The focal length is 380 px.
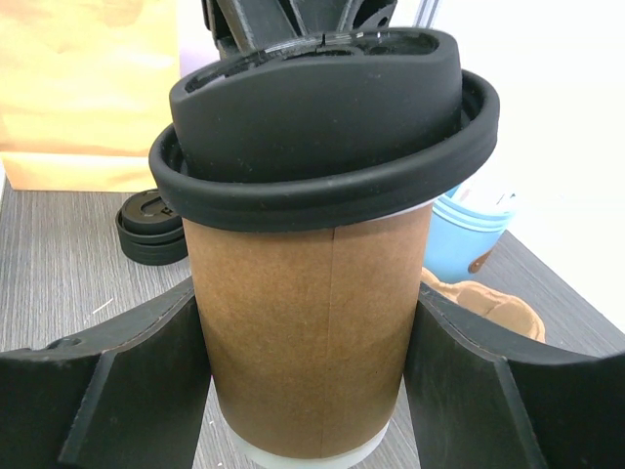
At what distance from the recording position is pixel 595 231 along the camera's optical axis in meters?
0.553

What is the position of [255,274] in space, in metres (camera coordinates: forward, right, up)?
(0.083, -0.013, -0.009)

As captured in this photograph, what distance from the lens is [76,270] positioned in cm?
42.1

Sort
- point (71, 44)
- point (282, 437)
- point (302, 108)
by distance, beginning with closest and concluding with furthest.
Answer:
1. point (302, 108)
2. point (282, 437)
3. point (71, 44)

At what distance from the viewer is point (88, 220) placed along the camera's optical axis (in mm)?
482

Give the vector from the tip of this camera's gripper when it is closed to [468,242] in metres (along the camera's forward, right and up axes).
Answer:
(0.245, 0.162, 0.009)

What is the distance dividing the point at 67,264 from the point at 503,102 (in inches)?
27.50

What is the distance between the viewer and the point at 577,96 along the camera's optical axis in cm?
54.9

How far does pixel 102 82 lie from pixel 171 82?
7.5cm

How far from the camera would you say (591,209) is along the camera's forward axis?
0.555 metres

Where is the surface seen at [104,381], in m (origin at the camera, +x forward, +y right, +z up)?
(0.065, -0.036, -0.025)

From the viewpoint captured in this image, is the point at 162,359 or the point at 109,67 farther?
the point at 109,67

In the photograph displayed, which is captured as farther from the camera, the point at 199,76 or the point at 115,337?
the point at 199,76

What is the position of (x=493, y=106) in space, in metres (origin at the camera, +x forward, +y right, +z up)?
(0.082, 0.039, 0.028)

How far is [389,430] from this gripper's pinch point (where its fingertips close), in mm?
272

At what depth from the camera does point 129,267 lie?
0.438 m

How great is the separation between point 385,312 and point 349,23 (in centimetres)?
12.5

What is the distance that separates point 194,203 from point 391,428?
34.9cm

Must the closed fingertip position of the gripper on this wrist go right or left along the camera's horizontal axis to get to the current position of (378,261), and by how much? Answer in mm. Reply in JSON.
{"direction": "right", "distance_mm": 17}

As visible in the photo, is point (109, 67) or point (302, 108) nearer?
point (302, 108)

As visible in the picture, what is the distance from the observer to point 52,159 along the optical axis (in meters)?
0.478

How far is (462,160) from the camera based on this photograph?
0.075 m

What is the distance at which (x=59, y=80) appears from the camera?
0.419 m

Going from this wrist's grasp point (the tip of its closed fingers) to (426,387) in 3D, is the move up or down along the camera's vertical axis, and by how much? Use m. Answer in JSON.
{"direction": "down", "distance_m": 0.024}

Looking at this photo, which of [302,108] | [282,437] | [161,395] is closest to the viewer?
[302,108]

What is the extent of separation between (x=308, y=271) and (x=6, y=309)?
1.389ft

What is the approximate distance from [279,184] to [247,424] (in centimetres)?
8.2
